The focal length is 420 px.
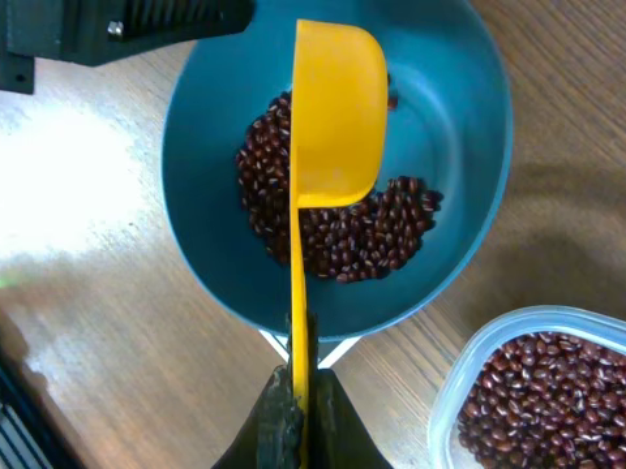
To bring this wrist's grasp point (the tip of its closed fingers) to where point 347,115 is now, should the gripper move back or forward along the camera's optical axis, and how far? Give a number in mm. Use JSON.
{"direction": "forward", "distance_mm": 34}

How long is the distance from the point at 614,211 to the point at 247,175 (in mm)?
212

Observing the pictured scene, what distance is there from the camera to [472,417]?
22.8cm

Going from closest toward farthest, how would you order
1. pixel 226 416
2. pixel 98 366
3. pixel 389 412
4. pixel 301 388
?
pixel 301 388 < pixel 389 412 < pixel 226 416 < pixel 98 366

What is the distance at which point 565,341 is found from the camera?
0.207 metres

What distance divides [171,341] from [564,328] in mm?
286

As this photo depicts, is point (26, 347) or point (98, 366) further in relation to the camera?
point (26, 347)

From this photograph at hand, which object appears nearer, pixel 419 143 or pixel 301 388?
pixel 301 388

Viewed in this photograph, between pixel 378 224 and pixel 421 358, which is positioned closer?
pixel 378 224

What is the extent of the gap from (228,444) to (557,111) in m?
0.332

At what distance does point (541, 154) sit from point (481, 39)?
0.110 m

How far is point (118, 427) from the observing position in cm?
38.0

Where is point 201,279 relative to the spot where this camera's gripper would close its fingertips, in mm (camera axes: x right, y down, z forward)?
(-55, -12, 116)

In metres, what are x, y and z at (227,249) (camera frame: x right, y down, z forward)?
(-0.048, 0.008, 0.238)

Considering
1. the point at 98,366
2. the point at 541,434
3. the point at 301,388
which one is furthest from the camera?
the point at 98,366

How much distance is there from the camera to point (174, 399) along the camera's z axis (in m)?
0.355

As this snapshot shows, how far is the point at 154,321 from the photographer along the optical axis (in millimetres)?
356

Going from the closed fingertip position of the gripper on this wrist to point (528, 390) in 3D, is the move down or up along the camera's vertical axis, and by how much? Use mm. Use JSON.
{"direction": "down", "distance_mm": 46}

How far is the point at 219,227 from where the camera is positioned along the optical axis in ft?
0.798

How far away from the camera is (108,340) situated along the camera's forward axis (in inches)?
14.78

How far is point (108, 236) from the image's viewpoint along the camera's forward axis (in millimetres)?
366

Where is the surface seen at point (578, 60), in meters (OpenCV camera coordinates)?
(0.149, -0.098, 0.236)

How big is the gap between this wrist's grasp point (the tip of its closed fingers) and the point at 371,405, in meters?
0.220

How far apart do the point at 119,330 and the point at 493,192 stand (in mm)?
330

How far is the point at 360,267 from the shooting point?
244 millimetres

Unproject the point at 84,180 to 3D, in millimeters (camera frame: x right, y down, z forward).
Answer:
(-203, -48, 372)

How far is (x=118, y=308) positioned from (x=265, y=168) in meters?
0.210
